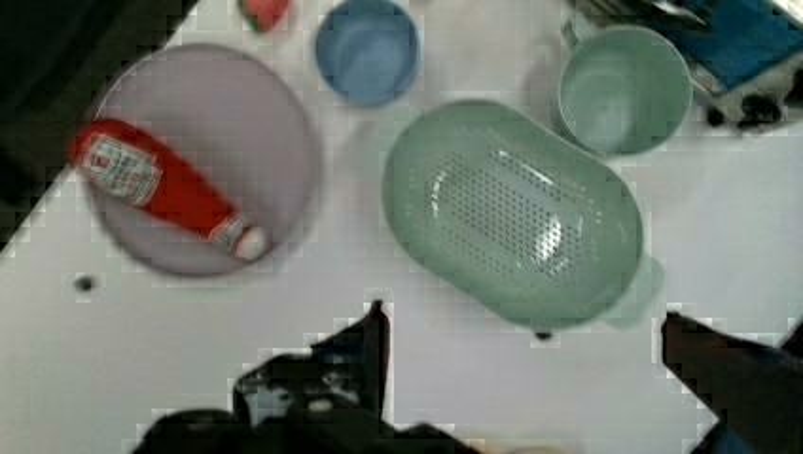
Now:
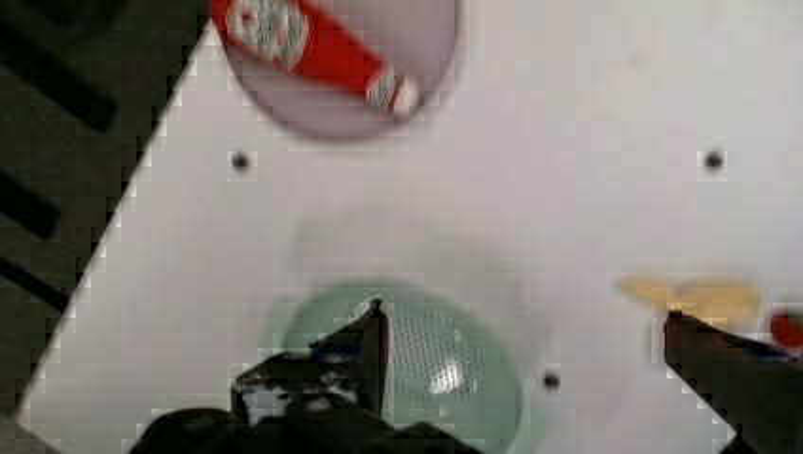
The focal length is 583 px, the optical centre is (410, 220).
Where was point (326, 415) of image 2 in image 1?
on the gripper
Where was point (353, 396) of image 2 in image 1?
on the gripper
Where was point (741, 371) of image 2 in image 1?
on the gripper
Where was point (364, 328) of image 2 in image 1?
on the gripper
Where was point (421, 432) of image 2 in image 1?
on the gripper
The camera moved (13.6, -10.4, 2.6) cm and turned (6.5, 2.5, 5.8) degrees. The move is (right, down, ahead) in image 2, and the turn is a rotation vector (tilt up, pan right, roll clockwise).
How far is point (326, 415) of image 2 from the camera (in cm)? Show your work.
Match in image 1: it moves with the camera, so can't triangulate
Depth ≈ 9.9 cm
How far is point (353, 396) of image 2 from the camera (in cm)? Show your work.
Match in image 1: it moves with the camera, so can't triangulate
Depth ≈ 10.9 cm
